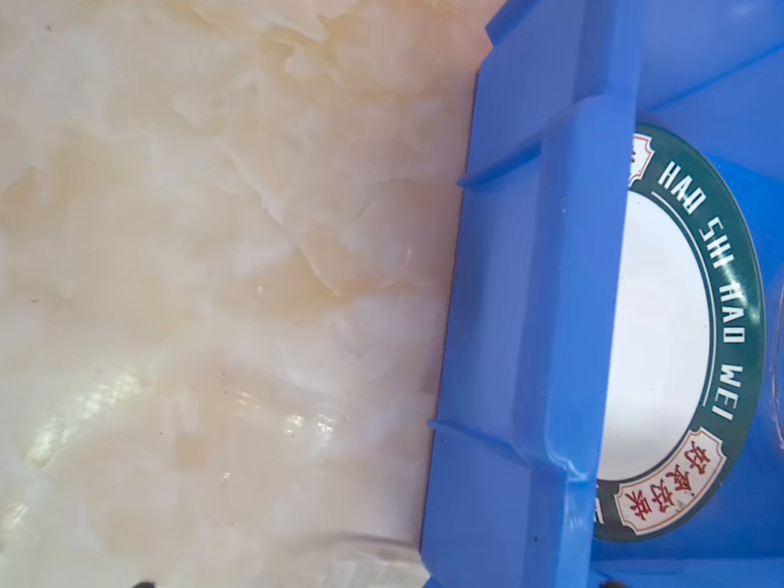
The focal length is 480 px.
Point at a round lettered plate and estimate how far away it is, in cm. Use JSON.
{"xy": [687, 359], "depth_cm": 25.4}
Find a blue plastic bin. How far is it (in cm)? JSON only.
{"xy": [701, 22], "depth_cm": 18.7}
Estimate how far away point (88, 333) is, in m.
0.167
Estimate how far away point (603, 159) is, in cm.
12.4
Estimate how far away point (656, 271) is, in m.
0.245
